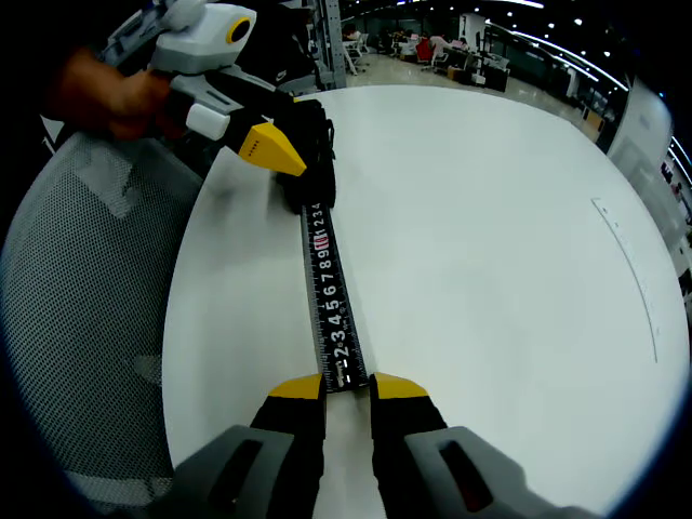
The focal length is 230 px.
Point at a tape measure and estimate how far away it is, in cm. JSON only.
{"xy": [337, 345], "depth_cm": 12.4}
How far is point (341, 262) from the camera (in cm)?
15.9
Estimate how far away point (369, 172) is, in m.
0.23
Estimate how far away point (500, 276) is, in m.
0.15
